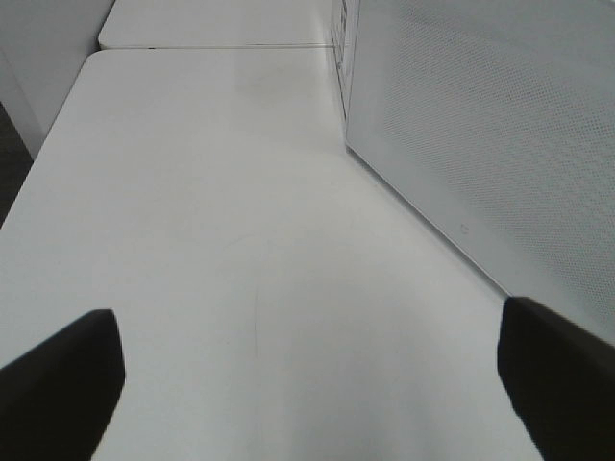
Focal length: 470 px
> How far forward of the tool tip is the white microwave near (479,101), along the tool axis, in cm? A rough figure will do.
25 cm
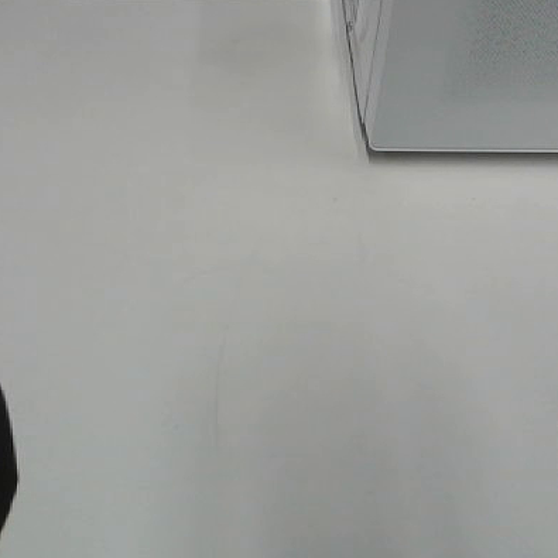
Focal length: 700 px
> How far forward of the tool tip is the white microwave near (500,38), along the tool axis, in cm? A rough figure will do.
36 cm
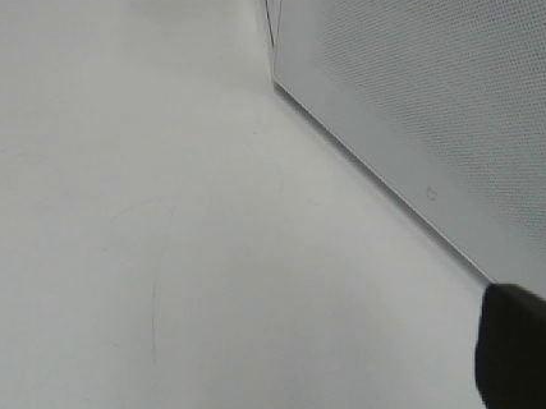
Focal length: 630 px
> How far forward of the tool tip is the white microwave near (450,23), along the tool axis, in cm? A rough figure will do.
25 cm
